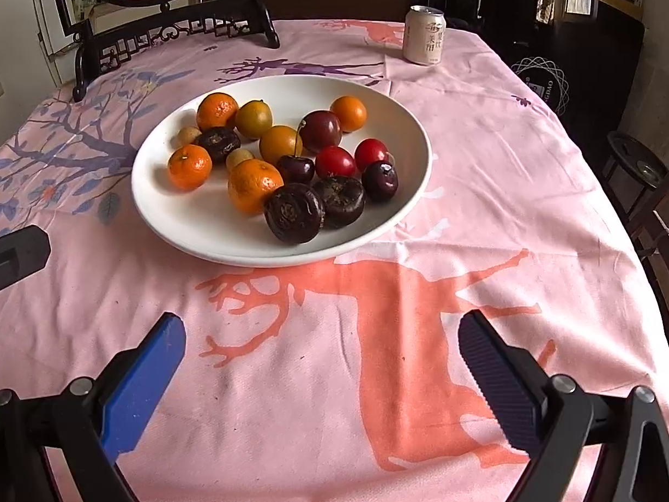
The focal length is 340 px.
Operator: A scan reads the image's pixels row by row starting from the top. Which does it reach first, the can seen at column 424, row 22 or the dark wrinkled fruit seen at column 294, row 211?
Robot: the can
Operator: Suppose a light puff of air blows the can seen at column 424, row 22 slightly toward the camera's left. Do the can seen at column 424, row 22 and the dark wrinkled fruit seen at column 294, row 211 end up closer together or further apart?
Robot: closer together
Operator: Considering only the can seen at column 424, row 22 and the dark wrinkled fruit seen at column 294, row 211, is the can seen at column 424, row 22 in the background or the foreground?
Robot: the background
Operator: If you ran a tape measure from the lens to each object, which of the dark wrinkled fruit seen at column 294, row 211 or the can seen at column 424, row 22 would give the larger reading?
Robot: the can
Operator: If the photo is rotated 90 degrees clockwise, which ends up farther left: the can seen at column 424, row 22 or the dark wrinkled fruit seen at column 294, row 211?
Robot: the dark wrinkled fruit
